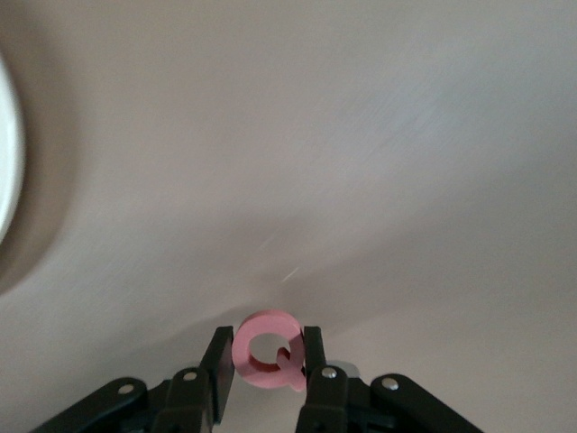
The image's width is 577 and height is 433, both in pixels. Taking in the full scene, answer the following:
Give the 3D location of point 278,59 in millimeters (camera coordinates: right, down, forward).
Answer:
(-7, -84, 184)

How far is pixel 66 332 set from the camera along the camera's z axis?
0.189 metres

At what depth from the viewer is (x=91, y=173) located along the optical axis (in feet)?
0.605

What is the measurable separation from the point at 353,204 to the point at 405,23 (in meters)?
0.100

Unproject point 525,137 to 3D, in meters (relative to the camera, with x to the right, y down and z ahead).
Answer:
(0.129, -0.044, 0.190)

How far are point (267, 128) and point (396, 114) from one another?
0.229 ft

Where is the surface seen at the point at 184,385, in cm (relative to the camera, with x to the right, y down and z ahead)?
(-3.4, 5.3, 11.0)

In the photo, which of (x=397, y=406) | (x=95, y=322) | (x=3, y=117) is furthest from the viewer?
(x=95, y=322)

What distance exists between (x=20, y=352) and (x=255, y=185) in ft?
0.519

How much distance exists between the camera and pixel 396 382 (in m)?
0.107

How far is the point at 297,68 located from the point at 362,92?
0.037 meters

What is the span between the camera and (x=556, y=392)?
200 millimetres

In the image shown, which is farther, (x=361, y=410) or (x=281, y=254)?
(x=281, y=254)

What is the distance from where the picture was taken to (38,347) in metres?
0.190

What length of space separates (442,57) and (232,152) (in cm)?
12.4

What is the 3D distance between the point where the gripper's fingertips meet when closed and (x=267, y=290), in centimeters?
3.4

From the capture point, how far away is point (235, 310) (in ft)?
0.628

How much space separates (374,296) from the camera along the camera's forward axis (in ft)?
0.633

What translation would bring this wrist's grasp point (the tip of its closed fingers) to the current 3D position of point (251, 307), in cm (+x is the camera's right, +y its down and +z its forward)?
(-1.1, -1.1, 2.8)

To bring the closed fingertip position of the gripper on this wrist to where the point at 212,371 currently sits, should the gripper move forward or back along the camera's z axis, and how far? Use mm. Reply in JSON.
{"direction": "back", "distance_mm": 42}

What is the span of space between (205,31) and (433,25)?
0.398 feet

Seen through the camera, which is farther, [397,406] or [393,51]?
[393,51]

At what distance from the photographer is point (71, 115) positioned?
0.598 feet

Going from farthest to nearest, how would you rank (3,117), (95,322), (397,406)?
(95,322), (3,117), (397,406)

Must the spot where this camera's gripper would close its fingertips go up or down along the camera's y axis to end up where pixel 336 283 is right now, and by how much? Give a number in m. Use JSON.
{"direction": "up", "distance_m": 0.024}

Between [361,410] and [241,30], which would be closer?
[361,410]

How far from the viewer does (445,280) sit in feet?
0.636
